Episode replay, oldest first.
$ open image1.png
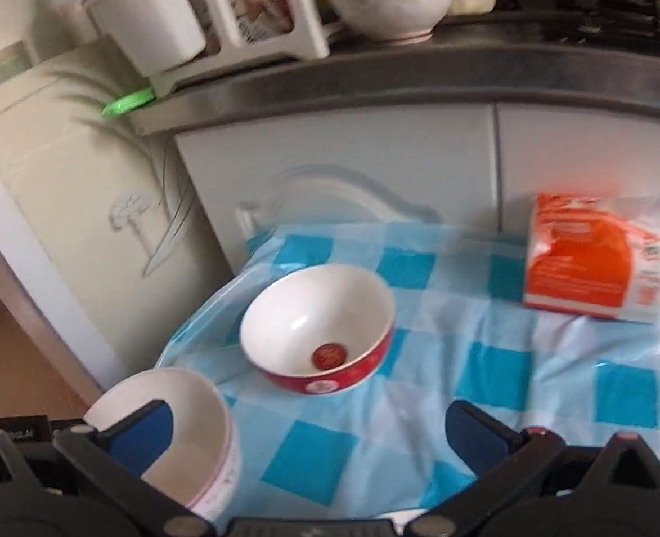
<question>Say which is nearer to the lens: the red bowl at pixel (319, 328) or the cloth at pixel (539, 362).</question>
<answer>the cloth</answer>
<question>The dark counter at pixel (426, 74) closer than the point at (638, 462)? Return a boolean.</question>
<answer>false</answer>
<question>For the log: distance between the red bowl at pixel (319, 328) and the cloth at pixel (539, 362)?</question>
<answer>around 180 mm</answer>
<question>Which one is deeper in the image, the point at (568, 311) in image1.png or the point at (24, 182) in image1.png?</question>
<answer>the point at (24, 182) in image1.png</answer>
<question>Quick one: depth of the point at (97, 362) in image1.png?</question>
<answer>around 512 mm</answer>
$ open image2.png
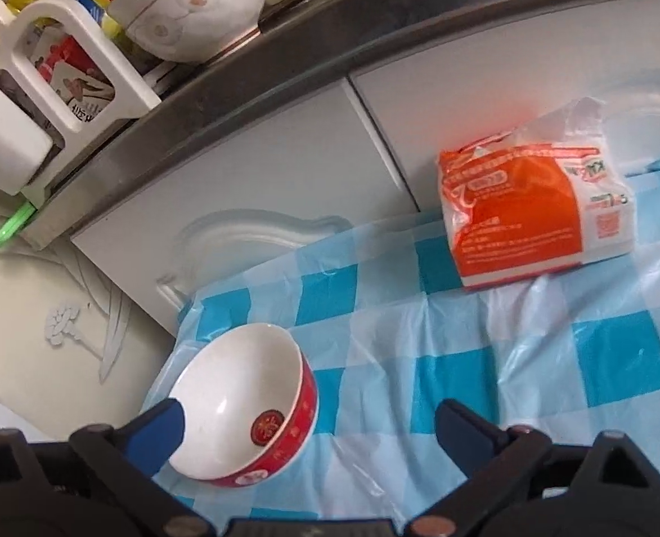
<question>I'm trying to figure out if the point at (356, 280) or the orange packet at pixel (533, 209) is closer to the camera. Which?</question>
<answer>the orange packet at pixel (533, 209)</answer>
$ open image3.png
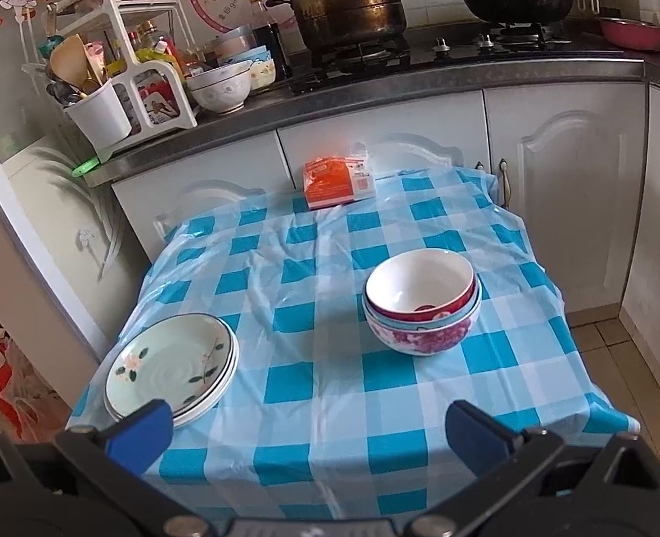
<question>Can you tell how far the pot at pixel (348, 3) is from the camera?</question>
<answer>around 794 mm</answer>
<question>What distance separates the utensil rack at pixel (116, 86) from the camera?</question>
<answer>around 717 mm</answer>
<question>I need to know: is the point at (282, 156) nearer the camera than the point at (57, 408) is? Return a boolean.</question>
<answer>true</answer>
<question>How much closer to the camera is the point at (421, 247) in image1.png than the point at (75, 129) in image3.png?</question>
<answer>433 mm</answer>
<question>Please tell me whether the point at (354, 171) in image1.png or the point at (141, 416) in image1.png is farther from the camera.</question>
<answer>the point at (354, 171) in image1.png</answer>
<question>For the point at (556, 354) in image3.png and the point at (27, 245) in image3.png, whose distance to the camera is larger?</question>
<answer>the point at (27, 245) in image3.png</answer>
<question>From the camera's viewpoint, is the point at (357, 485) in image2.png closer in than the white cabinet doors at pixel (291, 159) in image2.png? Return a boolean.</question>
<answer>true</answer>
